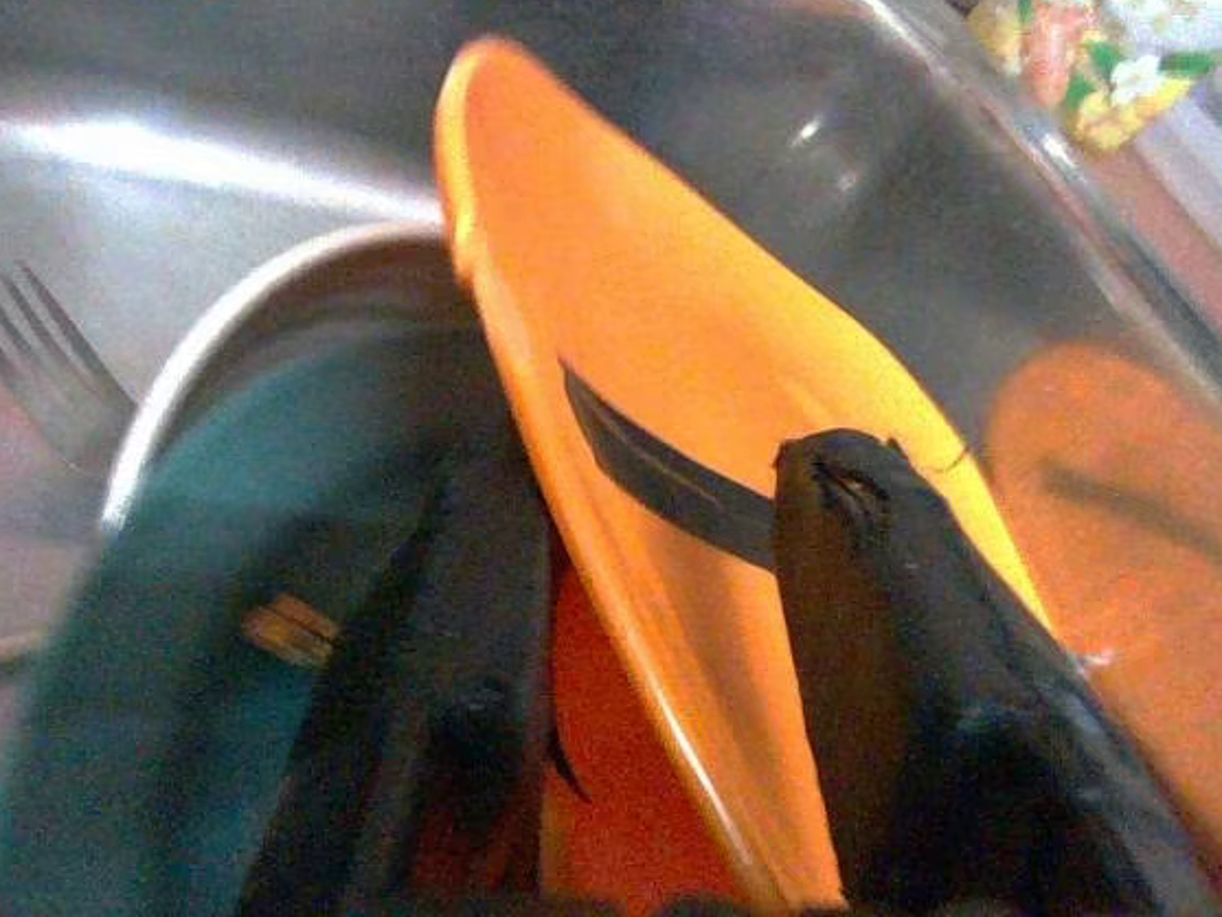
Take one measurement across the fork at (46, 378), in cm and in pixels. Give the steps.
Actual span ≈ 2.3 cm
Endpoints: (18, 400), (90, 346)
Apparent span = √((90 − 18)² + (400 − 346)²) = 90 px
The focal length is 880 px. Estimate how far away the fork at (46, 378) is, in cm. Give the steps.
Distance from the camera = focal length × actual span / apparent span = 880 × 2.3 / 90 = 22.5 cm
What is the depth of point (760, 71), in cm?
31.4
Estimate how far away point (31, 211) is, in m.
0.246
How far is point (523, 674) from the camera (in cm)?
6.2
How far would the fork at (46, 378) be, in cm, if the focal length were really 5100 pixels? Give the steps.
Distance from the camera = focal length × actual span / apparent span = 5100 × 2.3 / 90 = 130.3 cm
